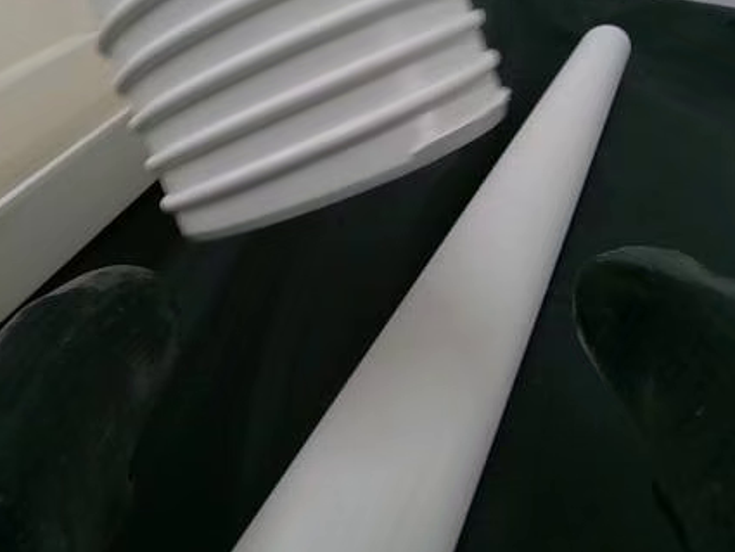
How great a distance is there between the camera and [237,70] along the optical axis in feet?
0.295

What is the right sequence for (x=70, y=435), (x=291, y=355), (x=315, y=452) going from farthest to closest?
(x=291, y=355) > (x=315, y=452) > (x=70, y=435)

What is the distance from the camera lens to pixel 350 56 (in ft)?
0.295

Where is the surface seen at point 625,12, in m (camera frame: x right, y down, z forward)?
(0.159, -0.163, 0.433)

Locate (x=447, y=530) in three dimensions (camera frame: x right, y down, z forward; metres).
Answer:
(0.016, 0.053, 0.152)

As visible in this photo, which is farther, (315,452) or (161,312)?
(315,452)

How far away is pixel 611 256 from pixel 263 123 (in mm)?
50

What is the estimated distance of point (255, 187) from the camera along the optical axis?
9.6 centimetres

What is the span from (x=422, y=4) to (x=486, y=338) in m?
0.114

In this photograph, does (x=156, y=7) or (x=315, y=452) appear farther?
(x=315, y=452)

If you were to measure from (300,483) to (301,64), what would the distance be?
3.63 inches

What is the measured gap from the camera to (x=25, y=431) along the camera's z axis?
6.2 centimetres

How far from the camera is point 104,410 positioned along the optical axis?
7.2 cm

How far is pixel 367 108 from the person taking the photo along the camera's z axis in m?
0.091

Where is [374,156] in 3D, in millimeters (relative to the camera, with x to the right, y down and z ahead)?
(1, -16, 93)

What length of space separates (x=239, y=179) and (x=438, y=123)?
0.028 meters

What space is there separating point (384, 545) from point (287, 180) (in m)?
0.080

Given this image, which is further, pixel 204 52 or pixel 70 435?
pixel 204 52

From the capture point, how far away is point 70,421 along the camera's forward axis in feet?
0.218

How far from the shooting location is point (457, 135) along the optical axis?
9.8 cm

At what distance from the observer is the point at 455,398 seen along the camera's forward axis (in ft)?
0.563

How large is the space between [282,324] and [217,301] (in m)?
0.023

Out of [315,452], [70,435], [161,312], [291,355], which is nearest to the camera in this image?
[70,435]
